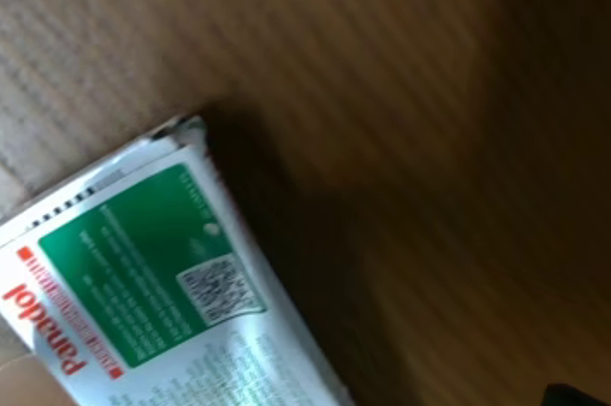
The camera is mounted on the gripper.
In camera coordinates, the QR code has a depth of 110 mm.
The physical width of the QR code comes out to 12 mm.
